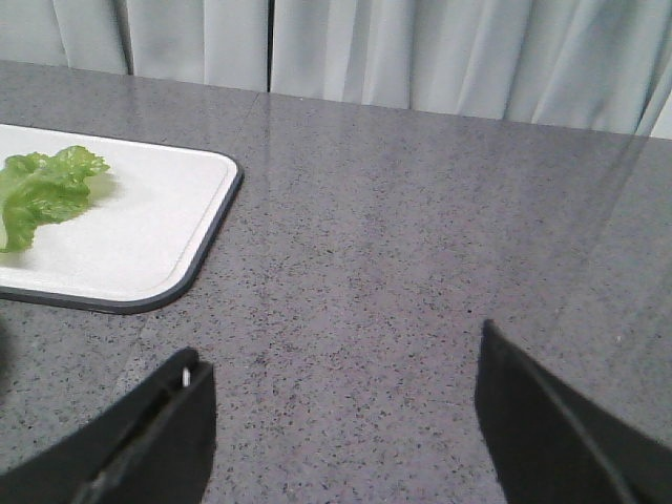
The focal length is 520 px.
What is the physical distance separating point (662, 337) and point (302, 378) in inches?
11.10

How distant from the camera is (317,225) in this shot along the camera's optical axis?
1.577 ft

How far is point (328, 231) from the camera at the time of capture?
1.557 feet

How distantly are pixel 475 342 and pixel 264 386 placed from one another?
0.16 m

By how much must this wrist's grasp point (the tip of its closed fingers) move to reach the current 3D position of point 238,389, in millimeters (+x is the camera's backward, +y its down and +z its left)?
(-209, 61, 62)

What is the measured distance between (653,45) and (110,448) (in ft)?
2.55

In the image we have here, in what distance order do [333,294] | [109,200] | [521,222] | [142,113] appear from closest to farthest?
1. [333,294]
2. [109,200]
3. [521,222]
4. [142,113]

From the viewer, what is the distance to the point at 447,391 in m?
0.34

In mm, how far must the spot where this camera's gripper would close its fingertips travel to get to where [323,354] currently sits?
243

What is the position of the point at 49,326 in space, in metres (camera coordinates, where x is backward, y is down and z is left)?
(-0.352, 0.058, 0.191)

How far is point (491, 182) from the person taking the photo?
0.58 m

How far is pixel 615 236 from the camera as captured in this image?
51.4 cm

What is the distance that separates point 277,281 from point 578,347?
0.758ft

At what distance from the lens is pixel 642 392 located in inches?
14.02

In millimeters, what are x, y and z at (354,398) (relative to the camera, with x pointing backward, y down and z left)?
(-328, 100, -14)

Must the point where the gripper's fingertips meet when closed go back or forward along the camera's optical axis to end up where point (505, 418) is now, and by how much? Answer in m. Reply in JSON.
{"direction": "back", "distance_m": 0.018}

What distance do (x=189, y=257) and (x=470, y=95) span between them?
0.48 meters

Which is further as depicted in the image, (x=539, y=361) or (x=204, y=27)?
(x=204, y=27)

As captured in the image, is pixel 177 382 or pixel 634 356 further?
pixel 634 356

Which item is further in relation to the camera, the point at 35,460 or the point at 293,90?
the point at 293,90

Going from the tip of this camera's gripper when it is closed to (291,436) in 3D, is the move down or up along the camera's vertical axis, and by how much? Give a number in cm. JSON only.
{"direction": "down", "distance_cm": 8.2}

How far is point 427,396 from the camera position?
1.100ft

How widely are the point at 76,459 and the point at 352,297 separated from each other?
1.101 ft

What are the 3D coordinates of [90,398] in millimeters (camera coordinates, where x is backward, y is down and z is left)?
(-310, 94, 144)

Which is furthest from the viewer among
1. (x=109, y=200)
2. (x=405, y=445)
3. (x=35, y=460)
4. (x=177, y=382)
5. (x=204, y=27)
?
(x=204, y=27)

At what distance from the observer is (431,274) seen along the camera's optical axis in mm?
438

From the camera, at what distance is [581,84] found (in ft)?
2.30
